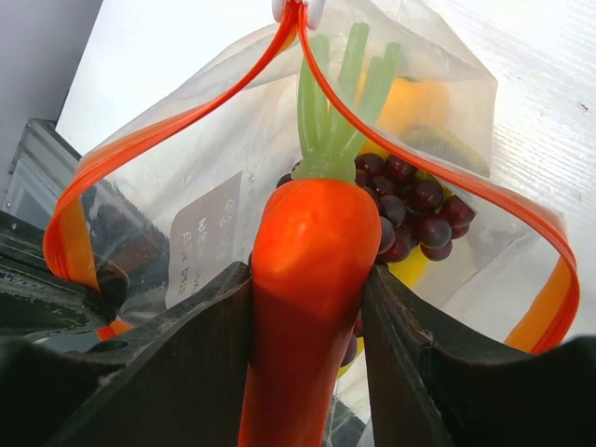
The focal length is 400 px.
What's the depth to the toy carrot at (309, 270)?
Around 4.7 inches
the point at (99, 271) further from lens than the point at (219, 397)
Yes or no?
Yes
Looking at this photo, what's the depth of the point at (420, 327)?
Around 3.3 inches
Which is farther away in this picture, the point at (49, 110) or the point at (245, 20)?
The point at (49, 110)
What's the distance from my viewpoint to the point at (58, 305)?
Around 4.5 inches
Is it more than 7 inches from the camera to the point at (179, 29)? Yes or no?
Yes
